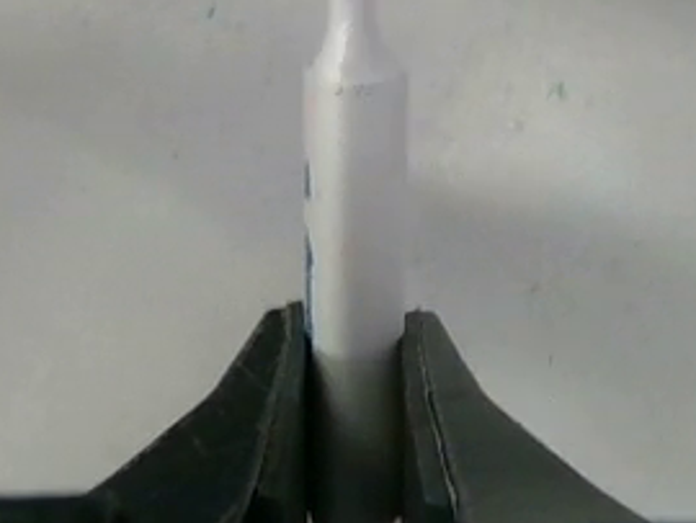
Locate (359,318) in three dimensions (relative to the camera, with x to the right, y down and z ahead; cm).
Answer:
(0.1, 0.7, 12.4)

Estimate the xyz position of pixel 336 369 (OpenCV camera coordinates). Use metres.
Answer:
(-0.001, 0.013, 0.125)

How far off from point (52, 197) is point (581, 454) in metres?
0.249

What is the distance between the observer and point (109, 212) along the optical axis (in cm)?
42.3

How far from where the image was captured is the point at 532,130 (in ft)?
1.142

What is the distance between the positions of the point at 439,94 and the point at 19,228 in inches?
7.76

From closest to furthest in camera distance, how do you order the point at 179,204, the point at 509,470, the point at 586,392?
the point at 509,470
the point at 586,392
the point at 179,204

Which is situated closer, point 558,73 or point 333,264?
point 333,264

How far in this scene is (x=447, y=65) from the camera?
0.369 metres

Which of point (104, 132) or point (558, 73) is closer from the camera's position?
point (558, 73)

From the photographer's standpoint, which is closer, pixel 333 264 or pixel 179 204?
pixel 333 264

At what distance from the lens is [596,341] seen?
0.322 meters

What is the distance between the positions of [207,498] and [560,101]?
0.937 feet

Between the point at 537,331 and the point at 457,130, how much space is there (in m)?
0.079

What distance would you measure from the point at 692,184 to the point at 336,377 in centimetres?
22.8

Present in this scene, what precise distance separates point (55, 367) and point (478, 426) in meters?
0.343

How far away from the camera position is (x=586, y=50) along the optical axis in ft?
1.136

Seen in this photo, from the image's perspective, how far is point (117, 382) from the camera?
1.312 feet

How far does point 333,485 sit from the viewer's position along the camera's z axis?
0.419 ft

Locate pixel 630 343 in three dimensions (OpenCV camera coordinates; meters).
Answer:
(0.088, 0.025, 0.318)

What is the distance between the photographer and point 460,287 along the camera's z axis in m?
0.347

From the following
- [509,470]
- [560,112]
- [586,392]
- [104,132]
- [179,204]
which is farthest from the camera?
[104,132]

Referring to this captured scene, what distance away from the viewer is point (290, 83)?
1.306 ft
